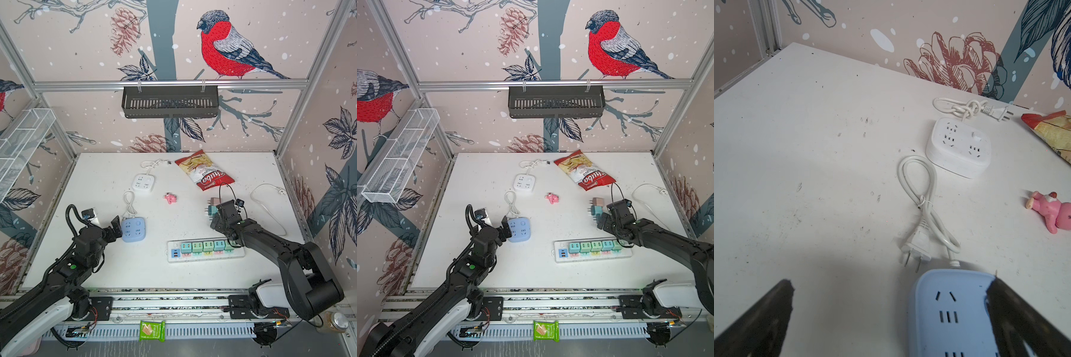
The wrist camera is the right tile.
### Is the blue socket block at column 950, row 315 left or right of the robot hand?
Right, that's it.

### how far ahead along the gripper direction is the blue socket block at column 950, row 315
Approximately 0.038 meters.

